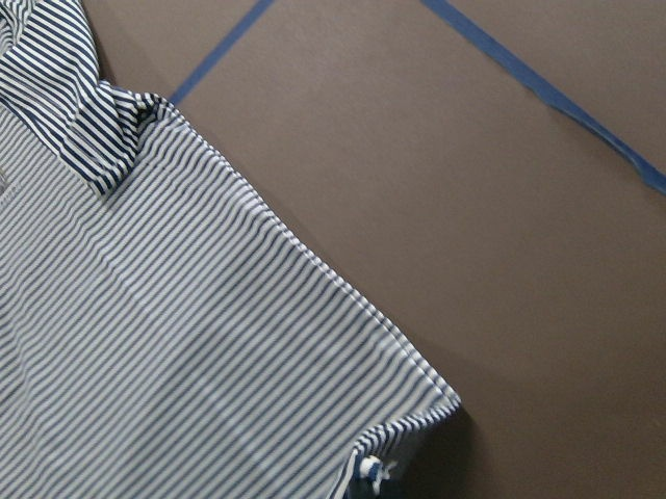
Prompt: What's the depth to the surface at x=325, y=16? I need it in centimeters.
Response: ~32.4 cm

Prompt: Of the two, the surface at x=578, y=161 and the surface at x=303, y=168, which one is farther back?
Response: the surface at x=303, y=168

Prompt: What depth would a depth sensor at the camera report for the surface at x=341, y=137? I need it in centimeters.
Response: ~30.6 cm

Prompt: Which one is less deep in the scene, the surface at x=240, y=200 or the surface at x=608, y=93?
Response: the surface at x=608, y=93

